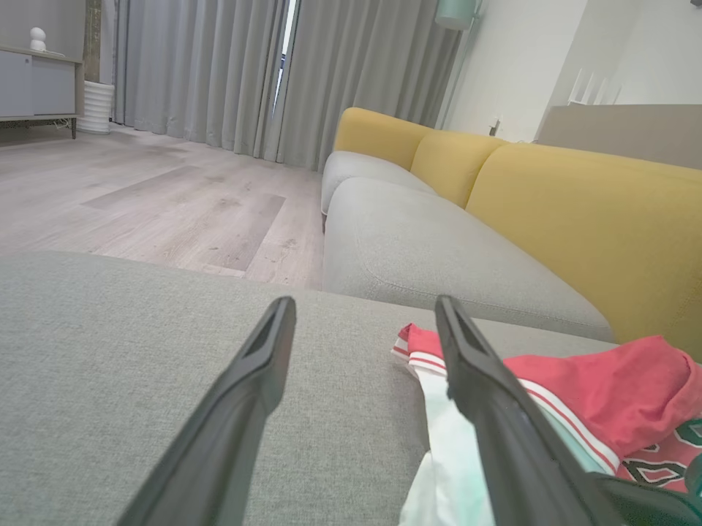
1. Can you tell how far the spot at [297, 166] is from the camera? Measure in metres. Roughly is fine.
Approx. 3.6 metres
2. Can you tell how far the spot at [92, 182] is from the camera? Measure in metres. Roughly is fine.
Approx. 1.7 metres
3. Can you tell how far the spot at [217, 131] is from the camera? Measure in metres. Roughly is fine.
Approx. 3.4 metres
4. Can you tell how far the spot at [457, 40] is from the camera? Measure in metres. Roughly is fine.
Approx. 3.2 metres
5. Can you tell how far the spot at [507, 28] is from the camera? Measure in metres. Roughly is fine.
Approx. 2.3 metres
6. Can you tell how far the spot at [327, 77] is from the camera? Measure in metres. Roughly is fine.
Approx. 3.3 metres
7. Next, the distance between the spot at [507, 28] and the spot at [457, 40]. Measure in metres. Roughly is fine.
Approx. 1.0 metres
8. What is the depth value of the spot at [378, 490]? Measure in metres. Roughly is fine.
Approx. 0.2 metres
